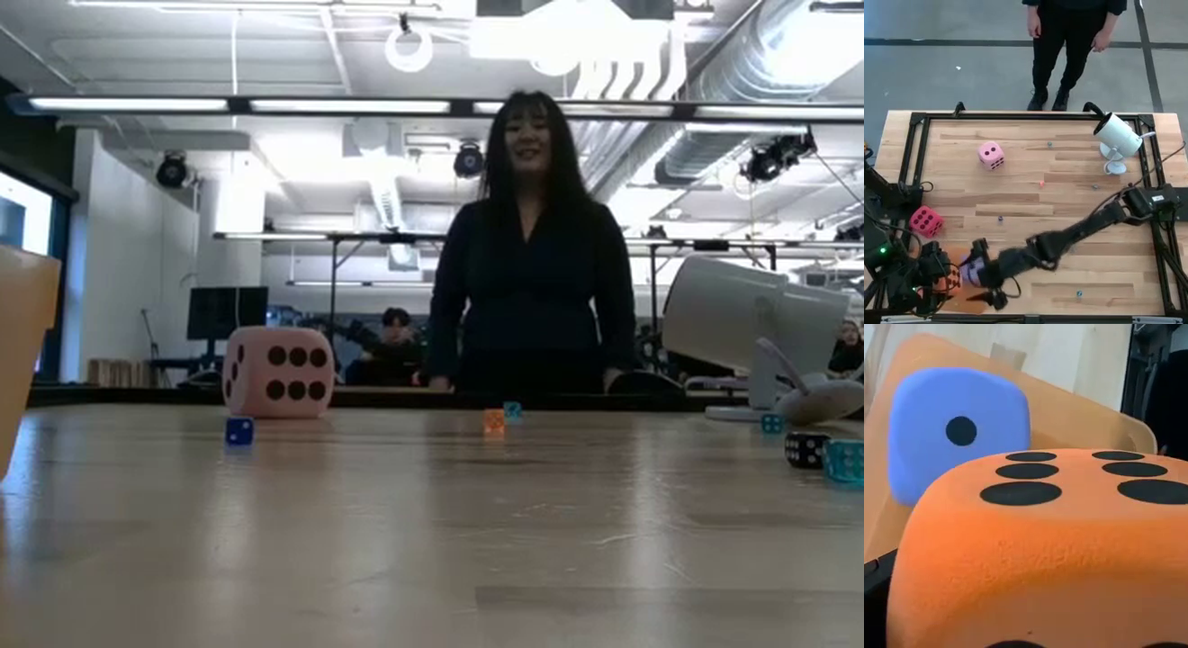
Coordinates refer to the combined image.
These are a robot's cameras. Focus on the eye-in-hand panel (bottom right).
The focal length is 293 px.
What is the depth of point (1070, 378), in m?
0.294
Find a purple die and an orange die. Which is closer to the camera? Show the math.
Purple die: at (959, 431), depth ≈ 17.3 cm
Orange die: at (1095, 548), depth ≈ 6.0 cm
Comparison: 6.0 < 17.3
Closer: orange die
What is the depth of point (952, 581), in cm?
6.2
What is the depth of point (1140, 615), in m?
0.061
